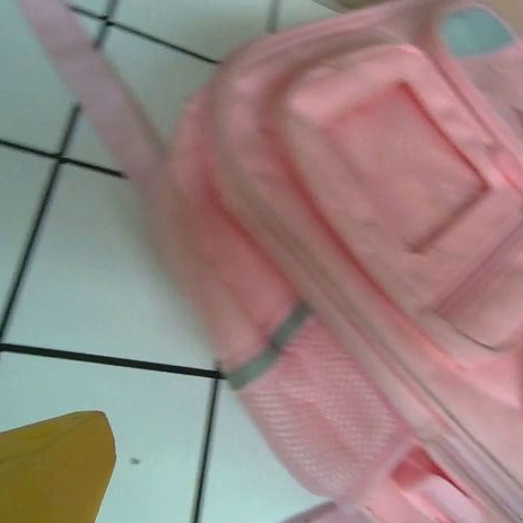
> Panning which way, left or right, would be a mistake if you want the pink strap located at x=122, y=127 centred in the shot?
Right
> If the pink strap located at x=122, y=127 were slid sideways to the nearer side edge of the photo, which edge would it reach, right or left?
Left
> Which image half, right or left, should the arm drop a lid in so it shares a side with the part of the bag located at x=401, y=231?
Right
